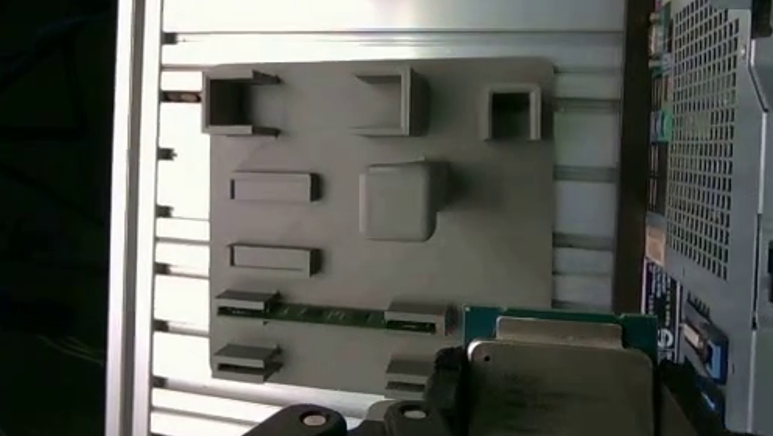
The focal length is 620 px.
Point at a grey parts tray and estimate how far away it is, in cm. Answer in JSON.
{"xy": [381, 190], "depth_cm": 23.9}
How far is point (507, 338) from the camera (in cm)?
15.8
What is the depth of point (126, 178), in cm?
42.8
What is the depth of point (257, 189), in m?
0.388
